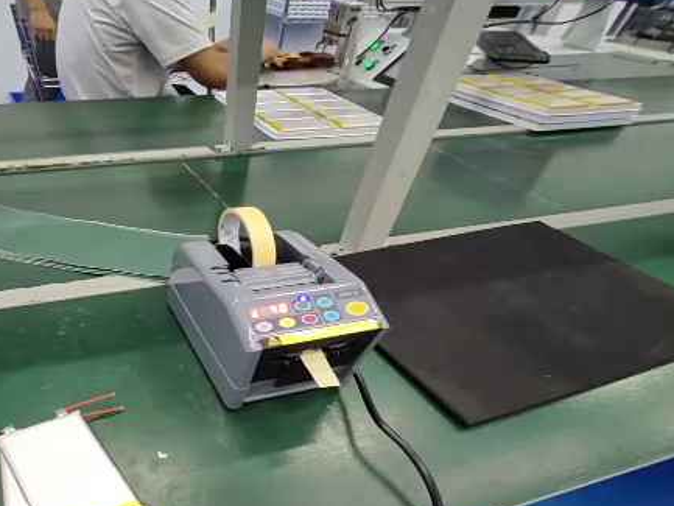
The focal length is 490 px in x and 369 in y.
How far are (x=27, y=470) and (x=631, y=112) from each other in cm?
172.1

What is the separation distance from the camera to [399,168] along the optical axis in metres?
0.612

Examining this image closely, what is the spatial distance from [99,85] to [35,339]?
3.824 feet

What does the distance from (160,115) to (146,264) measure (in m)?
0.982

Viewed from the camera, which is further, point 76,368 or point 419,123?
point 419,123

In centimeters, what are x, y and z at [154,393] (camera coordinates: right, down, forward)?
(-15.6, 15.8, 38.7)

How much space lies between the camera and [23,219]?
0.617m

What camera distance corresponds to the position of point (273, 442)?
37.1 cm

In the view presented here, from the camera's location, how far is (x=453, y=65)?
1.799 feet

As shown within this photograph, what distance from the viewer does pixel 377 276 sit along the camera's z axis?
64.1 cm

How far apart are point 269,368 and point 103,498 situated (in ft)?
0.549

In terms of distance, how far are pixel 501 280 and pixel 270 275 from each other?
378 mm

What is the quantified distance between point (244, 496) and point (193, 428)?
8.5cm

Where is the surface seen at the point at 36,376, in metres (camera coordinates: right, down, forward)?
(-0.268, 0.138, 0.377)

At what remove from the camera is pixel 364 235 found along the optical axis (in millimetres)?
672

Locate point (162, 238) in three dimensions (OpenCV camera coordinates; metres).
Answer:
(-0.215, -0.029, 0.611)

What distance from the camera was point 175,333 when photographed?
46.7cm

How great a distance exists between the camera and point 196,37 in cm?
134.6

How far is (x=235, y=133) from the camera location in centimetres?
96.4
